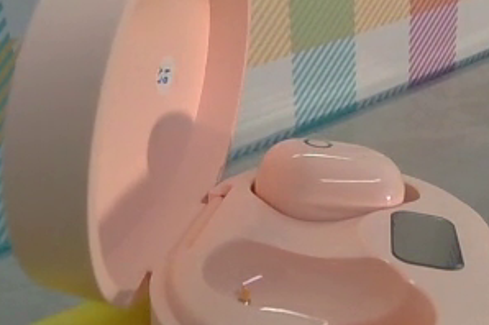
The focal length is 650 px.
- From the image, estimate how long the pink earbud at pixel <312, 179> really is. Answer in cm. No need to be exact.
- Around 2 cm.
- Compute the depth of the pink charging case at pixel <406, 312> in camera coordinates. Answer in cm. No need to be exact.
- Around 7 cm.
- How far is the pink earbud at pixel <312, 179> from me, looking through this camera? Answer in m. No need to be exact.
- Around 0.08 m.
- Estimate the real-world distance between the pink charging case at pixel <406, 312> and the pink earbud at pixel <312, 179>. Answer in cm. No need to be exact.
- Around 2 cm.
